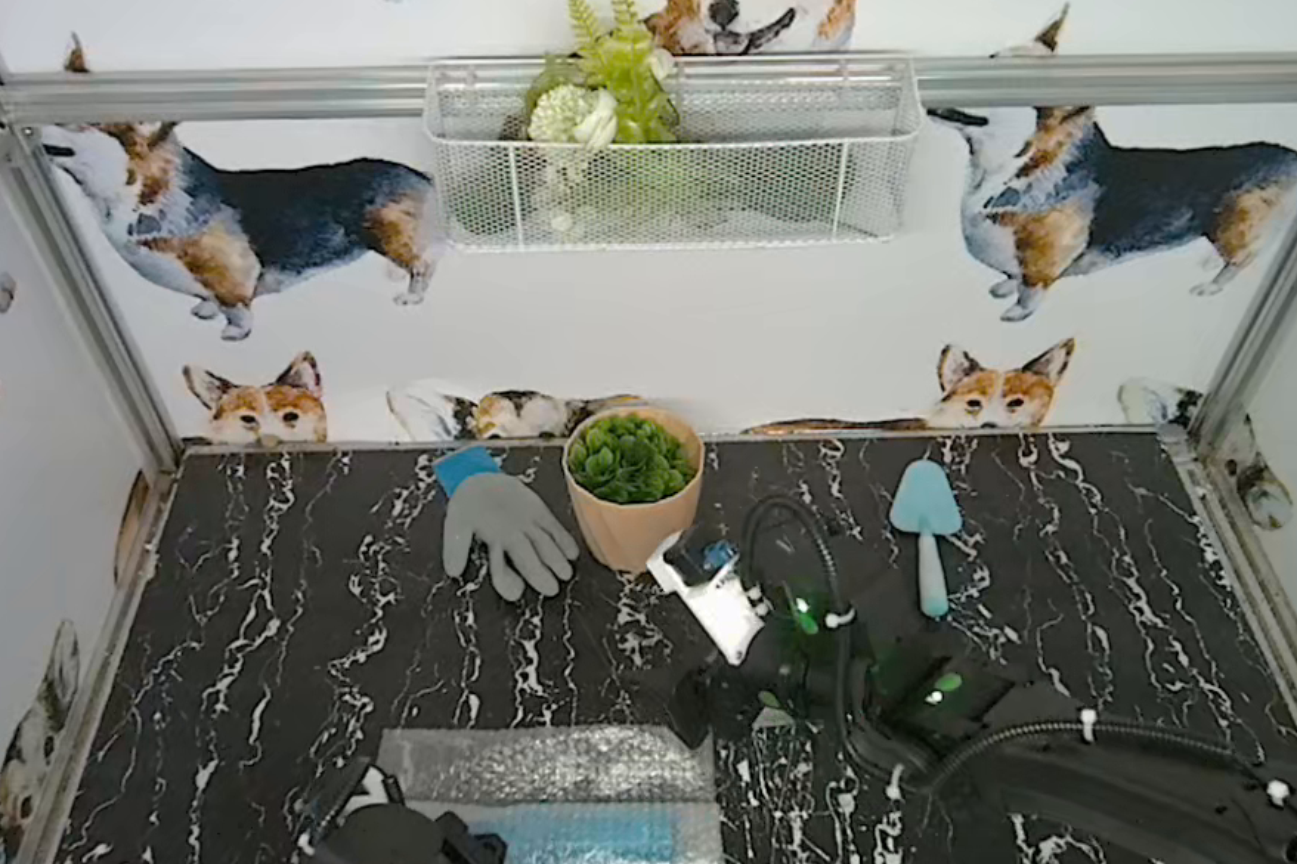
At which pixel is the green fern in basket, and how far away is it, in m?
(610, 84), 0.837 m
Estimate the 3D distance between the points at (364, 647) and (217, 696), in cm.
13.9
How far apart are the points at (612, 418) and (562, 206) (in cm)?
25.6
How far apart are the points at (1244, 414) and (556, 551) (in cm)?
78.2
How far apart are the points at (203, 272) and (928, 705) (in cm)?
84.6
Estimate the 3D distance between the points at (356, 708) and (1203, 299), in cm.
95.2
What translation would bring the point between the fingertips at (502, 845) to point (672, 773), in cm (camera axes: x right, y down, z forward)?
13.0, -2.4, 14.1
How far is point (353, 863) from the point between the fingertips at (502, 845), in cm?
23.8
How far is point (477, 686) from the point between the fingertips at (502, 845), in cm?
24.6
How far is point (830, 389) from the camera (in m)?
1.26
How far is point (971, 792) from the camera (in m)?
0.61
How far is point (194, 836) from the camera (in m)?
0.95
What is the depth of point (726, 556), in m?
0.71
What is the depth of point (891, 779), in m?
0.64
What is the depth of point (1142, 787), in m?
0.54
